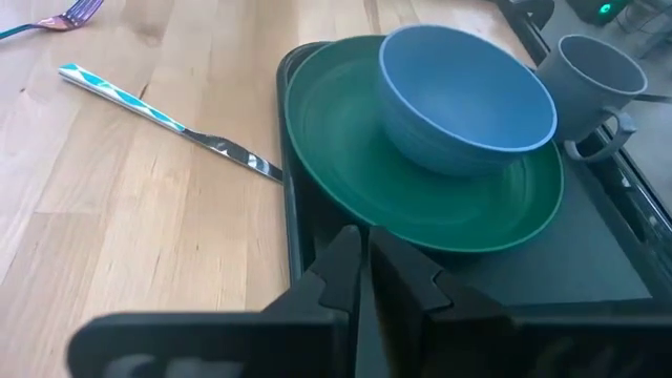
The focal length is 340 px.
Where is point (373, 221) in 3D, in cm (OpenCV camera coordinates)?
(2.8, 2.5, 25.2)

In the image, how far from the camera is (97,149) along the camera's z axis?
0.860 ft

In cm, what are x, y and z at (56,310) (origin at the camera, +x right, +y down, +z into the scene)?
(-16.4, 7.3, 19.9)

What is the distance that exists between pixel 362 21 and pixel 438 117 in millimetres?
202

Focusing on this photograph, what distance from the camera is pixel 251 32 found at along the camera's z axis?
0.386 meters

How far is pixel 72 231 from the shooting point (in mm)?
225

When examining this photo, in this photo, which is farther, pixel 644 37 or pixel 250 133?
pixel 644 37

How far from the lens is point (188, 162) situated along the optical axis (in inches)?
10.77

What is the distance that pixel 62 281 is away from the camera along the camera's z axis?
0.680ft

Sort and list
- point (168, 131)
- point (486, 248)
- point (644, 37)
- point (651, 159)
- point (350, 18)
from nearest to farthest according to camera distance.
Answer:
1. point (486, 248)
2. point (168, 131)
3. point (350, 18)
4. point (651, 159)
5. point (644, 37)

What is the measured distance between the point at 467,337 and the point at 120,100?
12.71 inches

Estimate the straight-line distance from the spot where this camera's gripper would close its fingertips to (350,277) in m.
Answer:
0.039

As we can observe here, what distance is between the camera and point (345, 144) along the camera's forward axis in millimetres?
307

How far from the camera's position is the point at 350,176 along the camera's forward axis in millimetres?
289

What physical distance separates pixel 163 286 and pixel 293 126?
14.8 cm

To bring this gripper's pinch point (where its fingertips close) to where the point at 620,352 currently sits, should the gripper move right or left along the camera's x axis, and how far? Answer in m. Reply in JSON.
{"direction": "right", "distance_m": 0.019}

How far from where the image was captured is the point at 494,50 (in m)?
0.308

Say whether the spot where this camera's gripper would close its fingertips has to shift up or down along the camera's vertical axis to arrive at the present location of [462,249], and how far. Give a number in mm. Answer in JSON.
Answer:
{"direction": "down", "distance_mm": 26}

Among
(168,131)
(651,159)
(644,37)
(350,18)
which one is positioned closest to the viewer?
(168,131)

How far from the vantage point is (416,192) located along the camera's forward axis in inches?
11.52

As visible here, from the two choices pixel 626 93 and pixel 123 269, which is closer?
pixel 123 269

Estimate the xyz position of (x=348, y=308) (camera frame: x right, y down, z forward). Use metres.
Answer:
(0.002, 0.022, 0.062)

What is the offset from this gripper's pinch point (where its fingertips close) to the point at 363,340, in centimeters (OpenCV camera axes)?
(0.8, 8.2, 11.4)

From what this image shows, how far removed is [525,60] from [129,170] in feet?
1.651

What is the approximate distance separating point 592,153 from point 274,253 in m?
0.332

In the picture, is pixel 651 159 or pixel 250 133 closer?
pixel 250 133

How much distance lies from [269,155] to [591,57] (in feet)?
1.088
